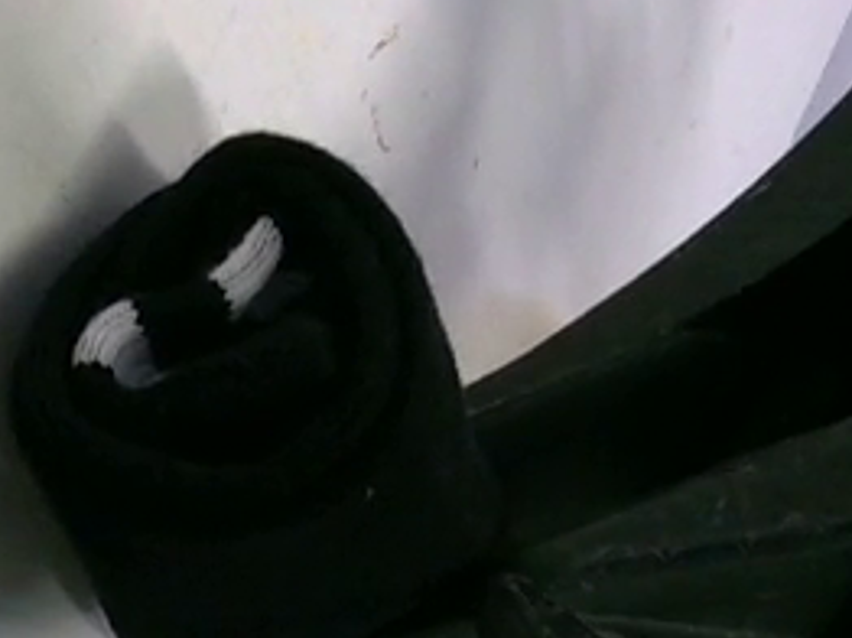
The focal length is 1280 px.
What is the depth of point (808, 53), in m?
0.597
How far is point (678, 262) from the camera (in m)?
0.172
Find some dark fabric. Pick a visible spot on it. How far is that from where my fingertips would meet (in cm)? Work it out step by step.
Where the fingertips would meet: pixel (217, 596), depth ≈ 14.9 cm
Dark fabric: pixel (268, 502), depth ≈ 11.4 cm
Ahead = object depth − fingertip depth = 11.4 − 14.9 = -3.5 cm
Right of the fingertips ≈ 0.6 cm
Down from the fingertips ≈ -1.2 cm
Distance = √(ahead² + right² + down²) = √((-3.5)² + 0.6² + (-1.2)²) = 3.7 cm
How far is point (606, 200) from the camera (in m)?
0.358
